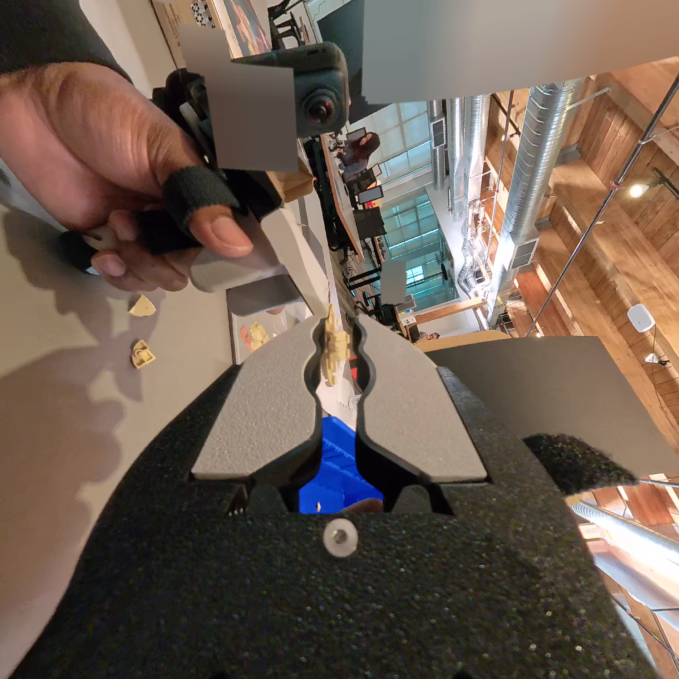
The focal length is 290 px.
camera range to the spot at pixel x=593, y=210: 3.238 meters
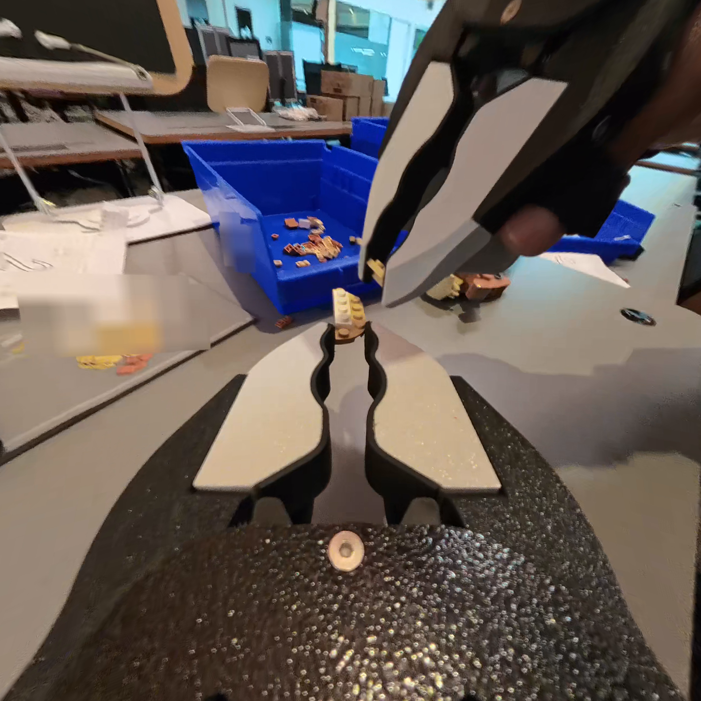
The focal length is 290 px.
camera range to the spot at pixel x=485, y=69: 0.114 meters
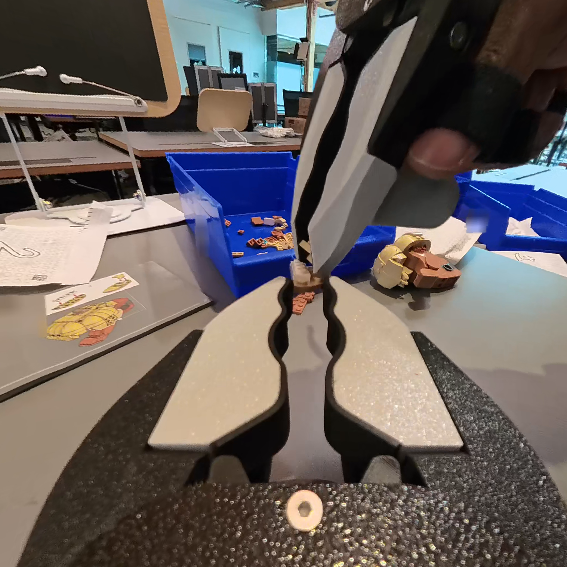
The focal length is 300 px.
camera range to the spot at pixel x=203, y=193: 0.302 meters
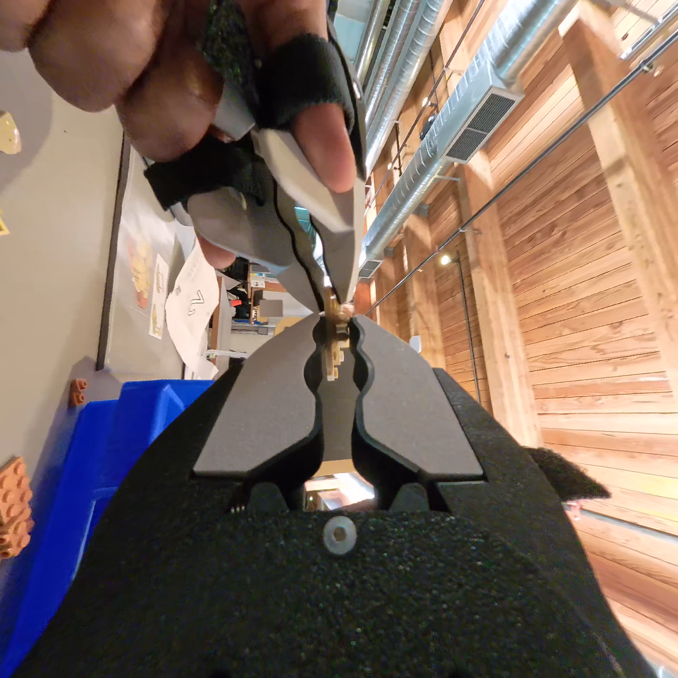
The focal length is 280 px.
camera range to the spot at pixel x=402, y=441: 0.071 meters
